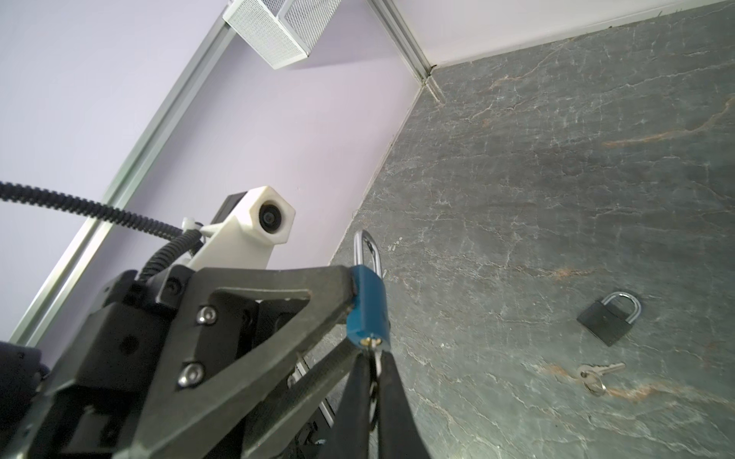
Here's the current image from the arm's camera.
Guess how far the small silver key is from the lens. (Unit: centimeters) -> I'd say 9.0 cm.
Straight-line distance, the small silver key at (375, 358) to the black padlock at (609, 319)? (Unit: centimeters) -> It's about 28.8 cm.
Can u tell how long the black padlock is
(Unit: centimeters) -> 5.4 cm or so.
